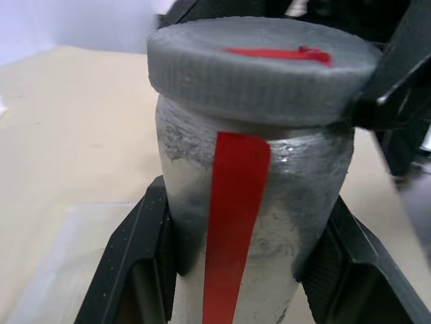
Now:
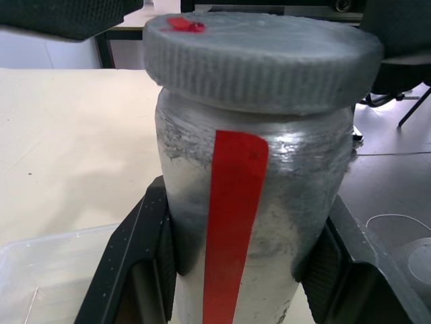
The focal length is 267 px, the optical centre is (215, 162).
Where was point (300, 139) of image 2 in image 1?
moved
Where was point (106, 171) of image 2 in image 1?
hidden
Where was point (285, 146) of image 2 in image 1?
moved
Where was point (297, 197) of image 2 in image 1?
on the gripper
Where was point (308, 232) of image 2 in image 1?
on the gripper
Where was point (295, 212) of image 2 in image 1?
on the gripper
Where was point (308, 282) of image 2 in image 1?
on the gripper
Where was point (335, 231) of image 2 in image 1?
on the gripper
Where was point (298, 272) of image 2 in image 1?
on the gripper
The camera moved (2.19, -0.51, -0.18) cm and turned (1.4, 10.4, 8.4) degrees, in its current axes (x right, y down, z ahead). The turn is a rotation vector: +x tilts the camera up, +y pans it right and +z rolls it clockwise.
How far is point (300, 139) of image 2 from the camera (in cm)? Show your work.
In image 1: it moved, so can't triangulate
Depth by eye: about 5.3 cm
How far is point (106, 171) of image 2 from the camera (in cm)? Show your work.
In image 1: hidden, so can't triangulate
Depth by eye: about 32.9 cm
